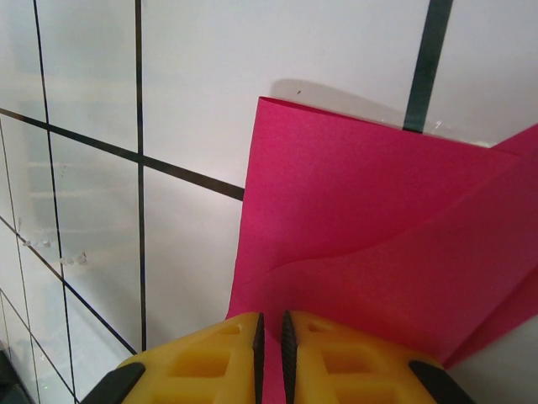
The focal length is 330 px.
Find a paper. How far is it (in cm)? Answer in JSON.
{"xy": [385, 209], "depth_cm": 7.0}
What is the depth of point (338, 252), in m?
0.079
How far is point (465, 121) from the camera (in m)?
0.059
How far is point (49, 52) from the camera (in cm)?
16.9
